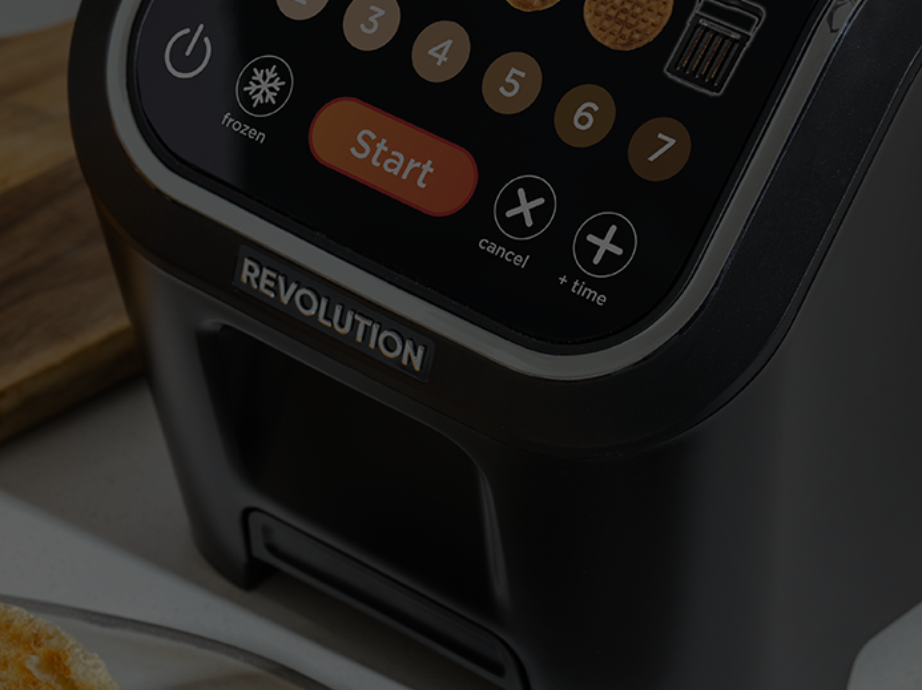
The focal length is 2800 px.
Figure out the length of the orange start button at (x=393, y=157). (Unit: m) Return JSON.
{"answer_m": 0.027}
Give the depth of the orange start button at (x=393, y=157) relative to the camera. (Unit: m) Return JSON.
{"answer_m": 0.445}
